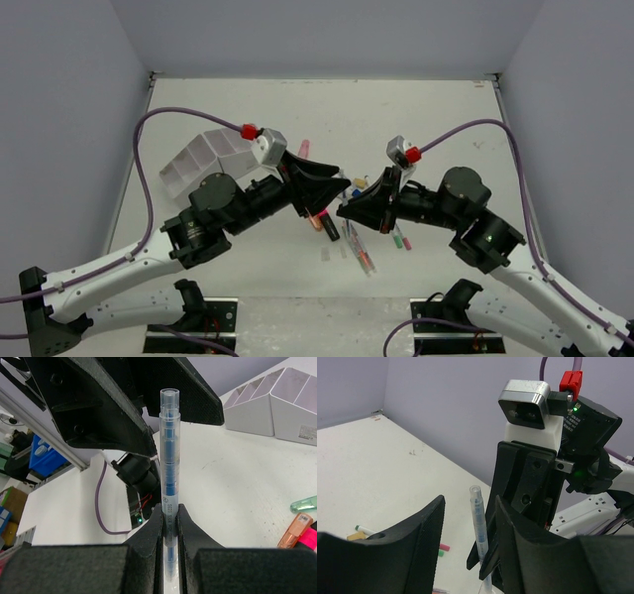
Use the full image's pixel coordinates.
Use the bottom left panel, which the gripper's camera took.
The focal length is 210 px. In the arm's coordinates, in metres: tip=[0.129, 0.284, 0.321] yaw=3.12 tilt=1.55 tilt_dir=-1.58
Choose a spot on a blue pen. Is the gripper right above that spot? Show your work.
Blue pen: at (168, 452)
Spot straight below the gripper: (171, 502)
Offset right in the image ≈ 0.025 m
Offset up in the image ≈ -0.012 m, after correcting for the viewing angle (in raw pixels, the point is above the landing spot)
Image right, in the arm's axes = (cos(yaw), sin(yaw)) = (cos(3.12), sin(3.12)) = (-1.000, 0.022)
Image up, in the arm's axes = (-sin(yaw), cos(yaw)) = (-0.022, -1.000)
Move = offset right × image right + offset up × image up = 0.025 × (-1.000, 0.022) + (-0.012) × (-0.022, -1.000) = (-0.025, 0.013) m
Target = tip + move = (0.129, 0.284) + (-0.025, 0.013) = (0.104, 0.297) m
Length of the move = √((-0.025)² + 0.013²) = 0.028 m
Lined up (within 0.02 m)? 0.028 ≥ 0.02, so no
